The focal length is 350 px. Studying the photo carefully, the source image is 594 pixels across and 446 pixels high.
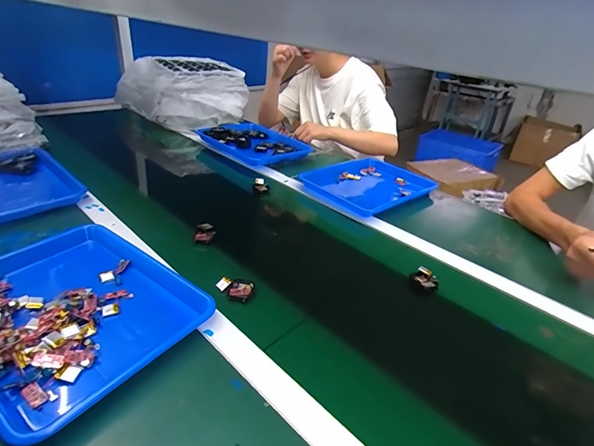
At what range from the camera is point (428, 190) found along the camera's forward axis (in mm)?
918

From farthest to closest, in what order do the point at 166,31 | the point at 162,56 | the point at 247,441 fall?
1. the point at 162,56
2. the point at 166,31
3. the point at 247,441

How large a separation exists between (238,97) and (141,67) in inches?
13.86

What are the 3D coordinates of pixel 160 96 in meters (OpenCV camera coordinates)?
(-0.446, -0.415, 1.163)

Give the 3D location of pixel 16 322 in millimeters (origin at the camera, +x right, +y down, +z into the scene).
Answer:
(-364, 129, 460)

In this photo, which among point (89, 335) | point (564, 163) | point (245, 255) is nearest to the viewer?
point (89, 335)

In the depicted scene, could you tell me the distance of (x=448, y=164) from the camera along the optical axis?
2424 mm

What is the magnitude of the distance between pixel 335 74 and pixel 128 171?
35.93 inches

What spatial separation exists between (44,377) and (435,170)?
91.82 inches

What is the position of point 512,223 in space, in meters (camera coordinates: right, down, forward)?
(0.510, 0.002, 0.841)

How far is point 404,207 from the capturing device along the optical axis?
0.86m

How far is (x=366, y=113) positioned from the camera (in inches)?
45.18

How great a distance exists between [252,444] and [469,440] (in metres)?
0.23

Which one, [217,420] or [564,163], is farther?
[564,163]

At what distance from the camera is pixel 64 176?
94.1cm

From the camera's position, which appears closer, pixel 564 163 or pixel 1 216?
pixel 1 216

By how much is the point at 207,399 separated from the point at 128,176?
4.233ft

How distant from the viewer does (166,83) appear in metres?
1.16

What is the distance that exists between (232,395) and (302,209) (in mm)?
1063

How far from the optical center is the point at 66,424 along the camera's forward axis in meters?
0.34

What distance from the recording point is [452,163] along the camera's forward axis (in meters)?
2.48

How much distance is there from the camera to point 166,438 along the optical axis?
0.36m

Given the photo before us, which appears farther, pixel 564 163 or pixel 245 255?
pixel 245 255
